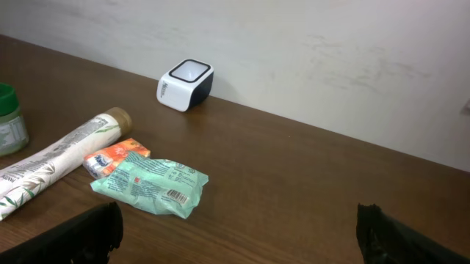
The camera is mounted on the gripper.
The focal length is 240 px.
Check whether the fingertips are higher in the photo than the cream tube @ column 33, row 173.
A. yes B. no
B

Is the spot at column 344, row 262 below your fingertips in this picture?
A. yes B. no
A

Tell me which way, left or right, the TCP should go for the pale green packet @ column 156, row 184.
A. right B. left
B

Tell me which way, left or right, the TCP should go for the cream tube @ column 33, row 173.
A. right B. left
B

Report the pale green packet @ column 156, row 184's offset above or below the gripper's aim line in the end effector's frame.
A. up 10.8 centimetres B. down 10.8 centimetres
B

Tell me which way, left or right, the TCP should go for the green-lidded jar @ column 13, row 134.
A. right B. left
B

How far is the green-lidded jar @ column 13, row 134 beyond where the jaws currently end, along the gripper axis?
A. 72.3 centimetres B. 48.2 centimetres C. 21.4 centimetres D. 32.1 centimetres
C

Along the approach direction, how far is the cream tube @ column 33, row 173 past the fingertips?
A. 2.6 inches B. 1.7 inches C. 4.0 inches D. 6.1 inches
D

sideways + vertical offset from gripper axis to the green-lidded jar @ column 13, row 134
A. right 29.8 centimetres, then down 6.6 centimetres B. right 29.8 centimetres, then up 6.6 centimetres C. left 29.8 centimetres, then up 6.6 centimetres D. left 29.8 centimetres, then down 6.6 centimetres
D

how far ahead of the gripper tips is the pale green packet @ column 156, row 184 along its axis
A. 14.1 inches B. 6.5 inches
B

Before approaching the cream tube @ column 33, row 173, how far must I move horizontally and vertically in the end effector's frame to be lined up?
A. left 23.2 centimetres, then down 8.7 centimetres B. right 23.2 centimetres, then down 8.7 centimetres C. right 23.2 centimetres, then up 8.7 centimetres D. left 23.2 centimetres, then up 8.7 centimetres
A

